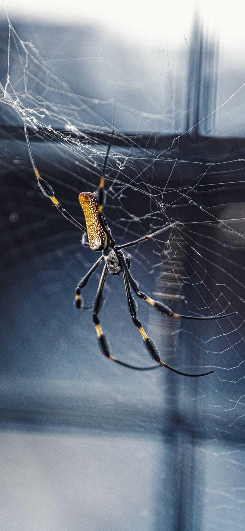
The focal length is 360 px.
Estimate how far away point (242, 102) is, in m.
0.178
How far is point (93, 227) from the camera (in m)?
0.109
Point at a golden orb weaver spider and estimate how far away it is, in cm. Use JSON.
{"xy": [113, 264], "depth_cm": 12.5}
